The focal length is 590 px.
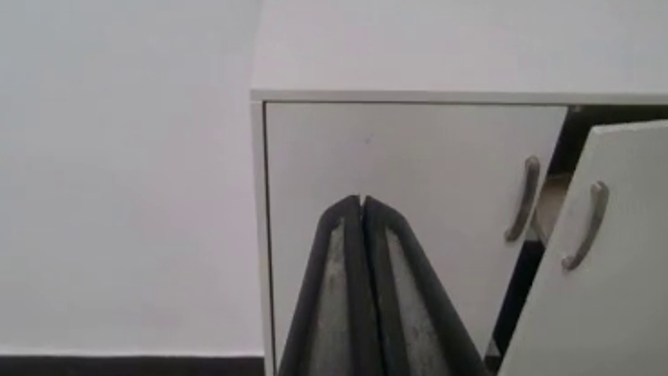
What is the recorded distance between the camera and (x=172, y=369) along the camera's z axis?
42.94 inches

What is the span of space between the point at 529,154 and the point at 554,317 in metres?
0.221

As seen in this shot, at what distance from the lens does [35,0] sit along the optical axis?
27.04 inches

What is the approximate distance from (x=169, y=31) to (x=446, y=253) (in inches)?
16.46

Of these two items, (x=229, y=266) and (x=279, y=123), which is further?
(x=229, y=266)

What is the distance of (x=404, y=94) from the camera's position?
465 mm

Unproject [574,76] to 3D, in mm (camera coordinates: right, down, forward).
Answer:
(195, -89, 498)

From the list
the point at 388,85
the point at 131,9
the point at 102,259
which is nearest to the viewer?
the point at 388,85

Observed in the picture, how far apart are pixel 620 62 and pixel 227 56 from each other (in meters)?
0.435

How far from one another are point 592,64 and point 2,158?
0.733m

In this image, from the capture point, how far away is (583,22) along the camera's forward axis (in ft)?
1.967

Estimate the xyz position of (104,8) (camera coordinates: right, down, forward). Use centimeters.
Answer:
(-26.5, -20.6, 69.6)

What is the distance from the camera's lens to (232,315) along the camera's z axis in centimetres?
102.2

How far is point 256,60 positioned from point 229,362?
2.459 ft

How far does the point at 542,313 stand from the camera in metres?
0.631

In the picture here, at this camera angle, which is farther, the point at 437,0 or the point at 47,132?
the point at 47,132

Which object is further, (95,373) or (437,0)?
(95,373)

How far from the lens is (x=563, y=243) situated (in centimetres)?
56.9

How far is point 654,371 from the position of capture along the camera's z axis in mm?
708

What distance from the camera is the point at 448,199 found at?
533mm

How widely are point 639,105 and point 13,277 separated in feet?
2.987

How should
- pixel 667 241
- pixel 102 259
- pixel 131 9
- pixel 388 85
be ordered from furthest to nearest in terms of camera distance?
pixel 102 259 → pixel 131 9 → pixel 667 241 → pixel 388 85

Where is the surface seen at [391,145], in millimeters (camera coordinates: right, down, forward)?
(47, -34, 492)
